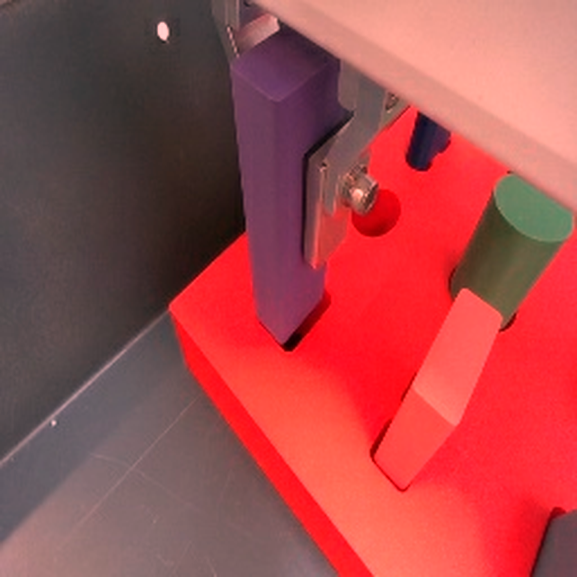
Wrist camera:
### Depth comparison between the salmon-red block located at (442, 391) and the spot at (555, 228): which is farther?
The spot at (555, 228).

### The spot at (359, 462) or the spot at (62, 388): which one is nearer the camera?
The spot at (359, 462).

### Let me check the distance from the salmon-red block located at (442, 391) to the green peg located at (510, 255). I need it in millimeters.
About 72 millimetres.

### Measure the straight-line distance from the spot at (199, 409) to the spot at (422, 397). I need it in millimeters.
About 139 millimetres.

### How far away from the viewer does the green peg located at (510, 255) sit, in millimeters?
About 149 millimetres.

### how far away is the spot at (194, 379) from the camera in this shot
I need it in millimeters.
About 217 millimetres.

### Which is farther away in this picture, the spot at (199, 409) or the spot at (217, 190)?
The spot at (217, 190).

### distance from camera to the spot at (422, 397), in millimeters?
About 107 millimetres.

